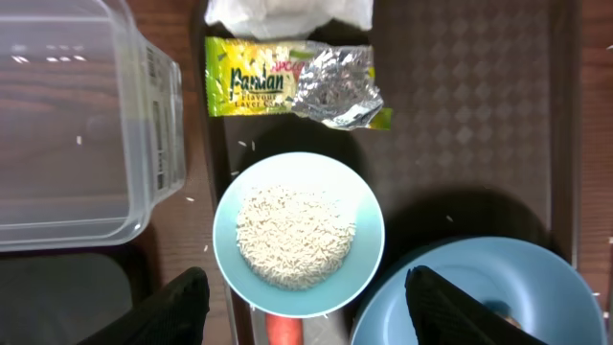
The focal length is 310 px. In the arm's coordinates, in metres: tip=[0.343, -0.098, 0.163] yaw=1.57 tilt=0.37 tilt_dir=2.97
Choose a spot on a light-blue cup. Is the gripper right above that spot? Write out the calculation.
Light-blue cup: pixel (301, 171)
Spot straight below the gripper: (295, 198)
Offset right in the image ≈ 0.004 m
Offset up in the image ≈ 0.022 m
Image right, in the arm's axes = (cos(yaw), sin(yaw)) = (cos(1.57), sin(1.57)) = (0.001, 1.000)
Image up, in the arm's axes = (-sin(yaw), cos(yaw)) = (-1.000, 0.001)
Move = offset right × image right + offset up × image up = 0.004 × (0.001, 1.000) + 0.022 × (-1.000, 0.001) = (-0.022, 0.004) m
Goal = tip + move = (0.343, -0.098) + (-0.022, 0.004) = (0.321, -0.094) m
Length of the move = √((-0.022)² + 0.004²) = 0.022 m
Lined up (within 0.02 m)? 0.022 ≥ 0.02, so no
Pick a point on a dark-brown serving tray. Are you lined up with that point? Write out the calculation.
Dark-brown serving tray: pixel (469, 172)
Spot straight below the gripper: (295, 198)
Offset right in the image ≈ 0.148 m
Offset up in the image ≈ 0.020 m
Image right, in the arm's axes = (cos(yaw), sin(yaw)) = (cos(1.57), sin(1.57)) = (0.001, 1.000)
Image up, in the arm's axes = (-sin(yaw), cos(yaw)) = (-1.000, 0.001)
Move = offset right × image right + offset up × image up = 0.148 × (0.001, 1.000) + 0.020 × (-1.000, 0.001) = (-0.020, 0.148) m
Goal = tip + move = (0.343, -0.098) + (-0.020, 0.148) = (0.323, 0.050) m
Length of the move = √((-0.020)² + 0.148²) = 0.149 m
Lined up (within 0.02 m)? 0.149 ≥ 0.02, so no
